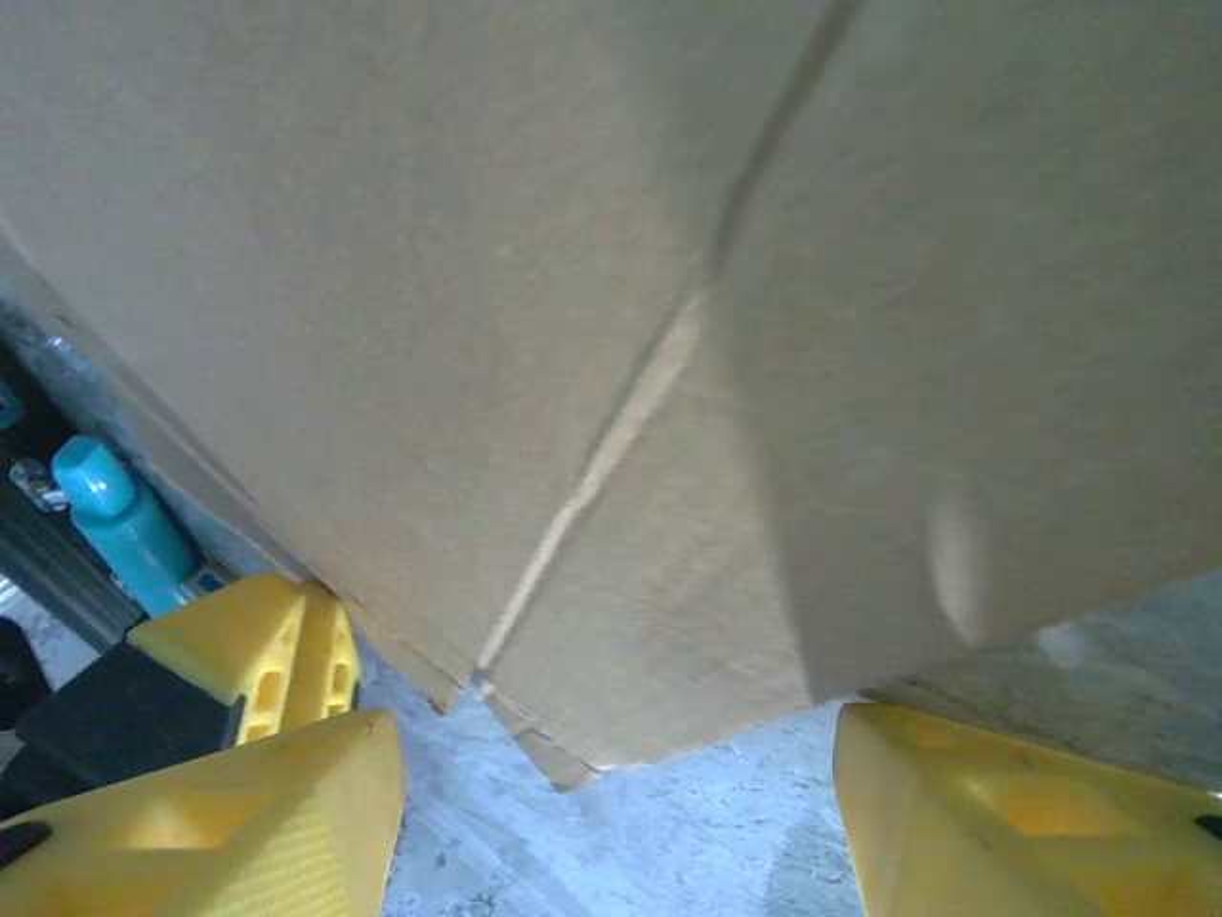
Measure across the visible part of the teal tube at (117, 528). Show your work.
Actual span ≈ 3.4 cm
Edge pixels: (95, 547), (155, 498)
Span in the image = √((155 − 95)² + (547 − 498)²) = 77 px
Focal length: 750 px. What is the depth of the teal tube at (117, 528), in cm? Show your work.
Distance from the camera = focal length × actual span ÷ span in the image = 750 × 3.4 ÷ 77 = 33.1 cm
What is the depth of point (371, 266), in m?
0.099
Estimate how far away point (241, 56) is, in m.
0.087
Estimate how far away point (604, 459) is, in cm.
9.3
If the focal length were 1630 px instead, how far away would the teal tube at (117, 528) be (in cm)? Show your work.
Distance from the camera = focal length × actual span ÷ span in the image = 1630 × 3.4 ÷ 77 = 72.0 cm
